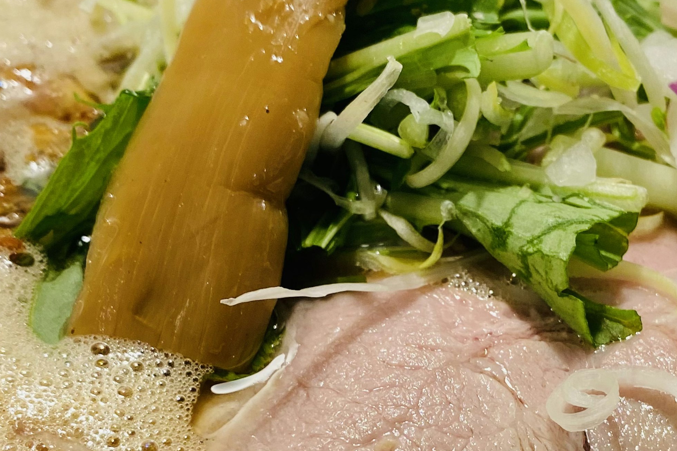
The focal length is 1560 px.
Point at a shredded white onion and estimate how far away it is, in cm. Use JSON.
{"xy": [349, 287], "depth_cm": 23.1}
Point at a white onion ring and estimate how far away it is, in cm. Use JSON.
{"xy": [609, 396], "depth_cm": 21.8}
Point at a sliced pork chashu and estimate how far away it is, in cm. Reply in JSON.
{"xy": [487, 429], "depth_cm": 22.0}
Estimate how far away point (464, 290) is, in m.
0.235
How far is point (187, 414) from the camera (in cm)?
22.4
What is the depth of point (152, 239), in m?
0.222
